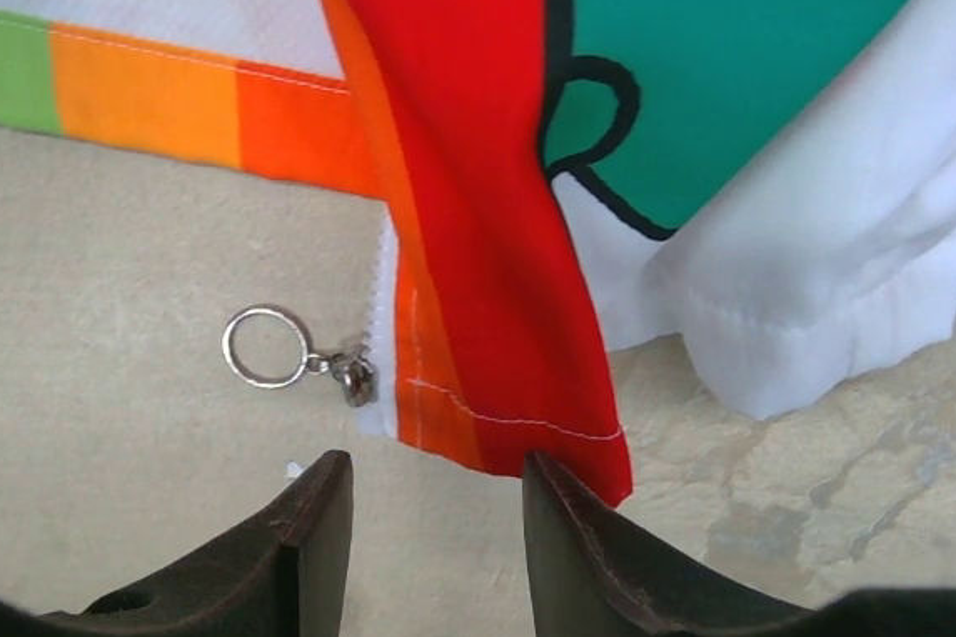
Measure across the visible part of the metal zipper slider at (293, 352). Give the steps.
Physical span ≈ 3.7 cm
Endpoints: (222, 337), (374, 369)
Span in pixels = √((374 - 222)² + (369 - 337)²) = 155 px
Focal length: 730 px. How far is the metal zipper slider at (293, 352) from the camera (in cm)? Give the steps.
Depth = focal length × physical span / span in pixels = 730 × 3.7 / 155 = 17.4 cm
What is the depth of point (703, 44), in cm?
9.4
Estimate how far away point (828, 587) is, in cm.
19.7
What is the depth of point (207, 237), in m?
0.16
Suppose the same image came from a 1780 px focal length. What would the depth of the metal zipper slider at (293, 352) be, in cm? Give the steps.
Depth = focal length × physical span / span in pixels = 1780 × 3.7 / 155 = 42.5 cm
